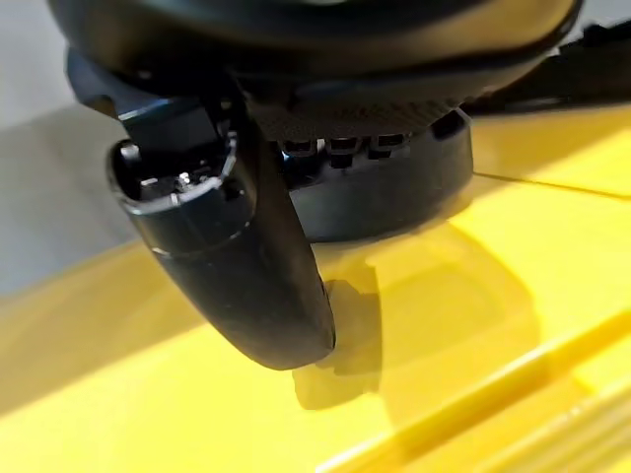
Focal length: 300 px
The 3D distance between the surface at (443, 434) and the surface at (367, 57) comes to 4.0 inches.
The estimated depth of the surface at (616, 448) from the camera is 3.2 inches.
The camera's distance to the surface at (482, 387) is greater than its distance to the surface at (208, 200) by 1.8 inches.
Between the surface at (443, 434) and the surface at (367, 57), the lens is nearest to the surface at (367, 57).
